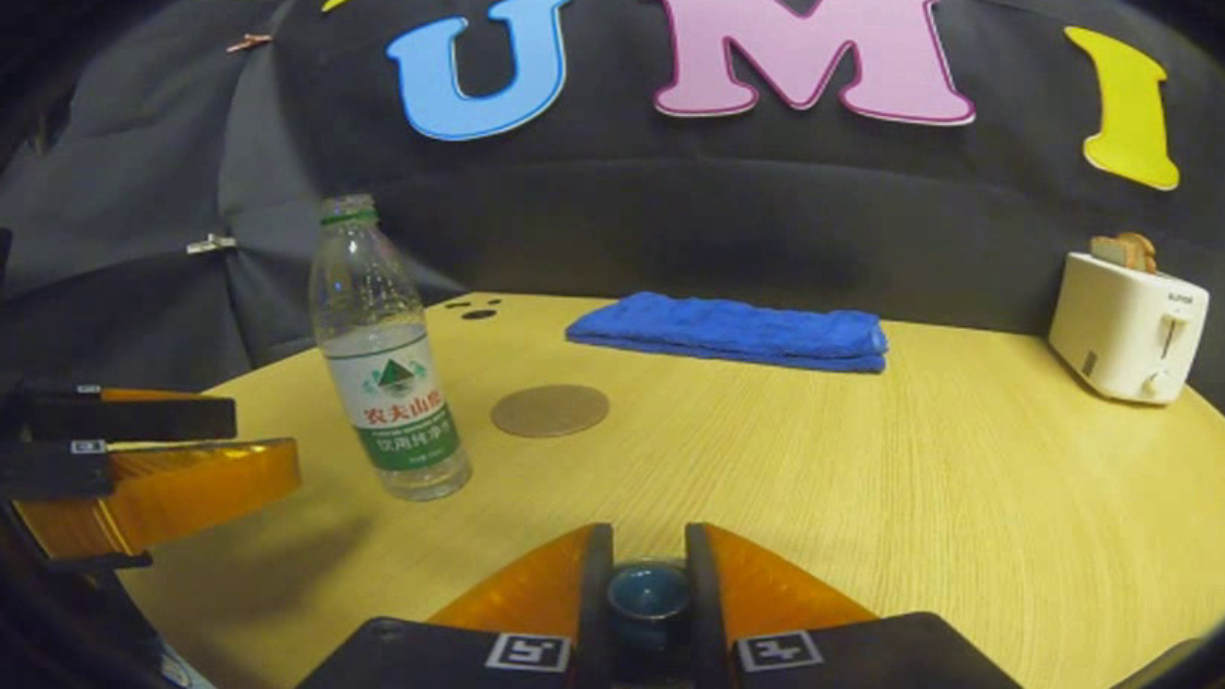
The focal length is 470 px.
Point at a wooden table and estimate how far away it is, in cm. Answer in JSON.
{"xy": [956, 481], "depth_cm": 27.7}
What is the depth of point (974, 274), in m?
0.512
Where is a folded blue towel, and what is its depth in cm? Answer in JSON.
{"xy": [733, 334], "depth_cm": 53.0}
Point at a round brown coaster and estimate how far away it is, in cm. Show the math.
Location: (551, 409)
Endpoints: (491, 411), (609, 411)
Span in pixels = 609 - 491 = 118 px
Real span ~ 10.9 cm
Depth = focal length * real span / span in pixels = 470 * 10.9 / 118 = 43.4 cm
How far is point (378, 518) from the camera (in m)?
0.267
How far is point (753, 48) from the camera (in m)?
0.454
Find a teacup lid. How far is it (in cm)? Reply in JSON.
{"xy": [646, 594], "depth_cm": 10.5}
